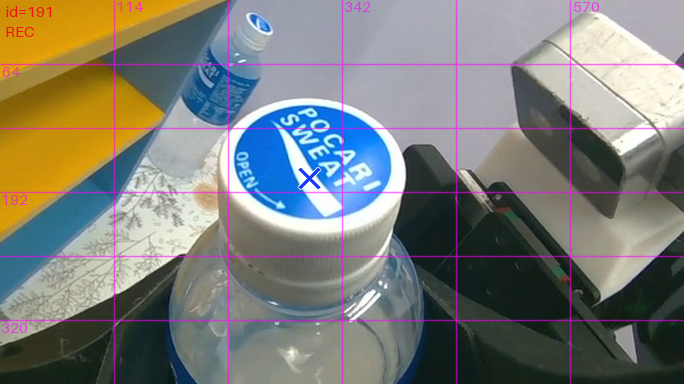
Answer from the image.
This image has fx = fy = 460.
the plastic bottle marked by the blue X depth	7 cm
